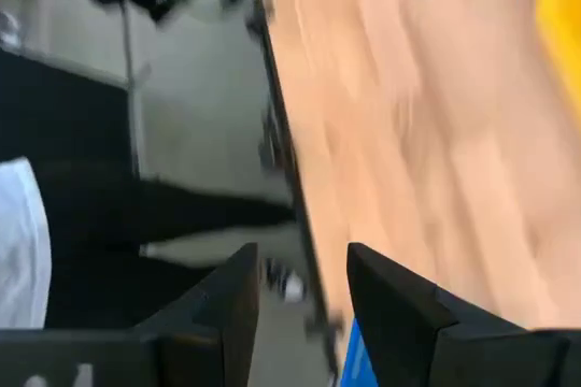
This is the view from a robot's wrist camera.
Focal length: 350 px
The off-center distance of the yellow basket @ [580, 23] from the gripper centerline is 5.3 in to the right.
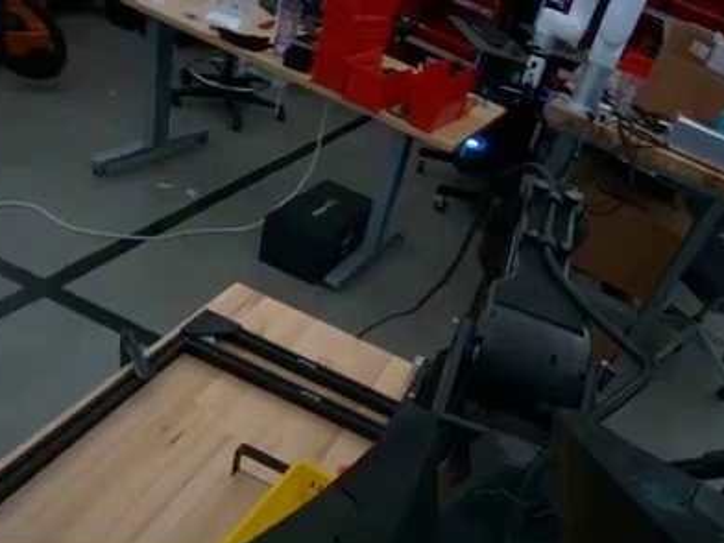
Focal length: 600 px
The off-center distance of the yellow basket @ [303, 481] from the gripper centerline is 5.1 in to the left.
